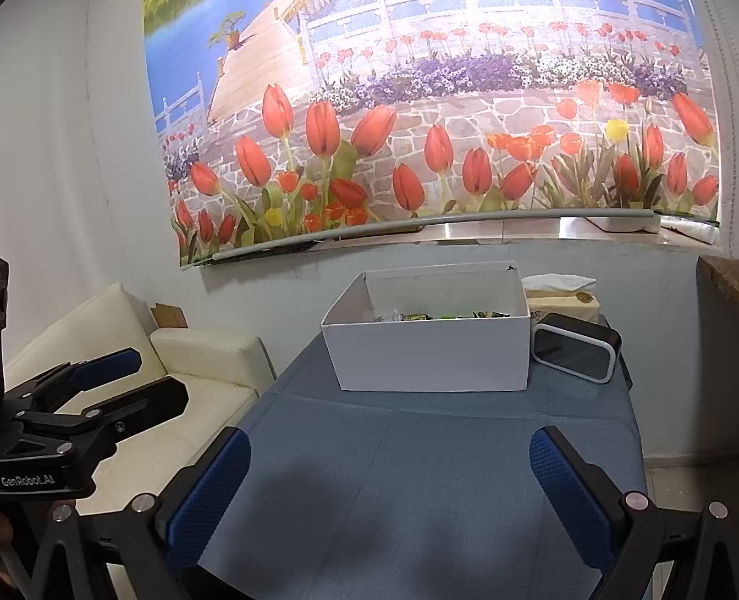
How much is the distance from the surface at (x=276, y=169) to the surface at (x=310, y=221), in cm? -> 15.3
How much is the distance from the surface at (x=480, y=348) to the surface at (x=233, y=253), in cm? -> 70.2
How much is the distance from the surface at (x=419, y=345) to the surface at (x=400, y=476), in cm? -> 17.2
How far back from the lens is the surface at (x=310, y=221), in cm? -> 76.9
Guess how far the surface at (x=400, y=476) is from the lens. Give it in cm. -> 34.9
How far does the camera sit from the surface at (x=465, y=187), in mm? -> 634
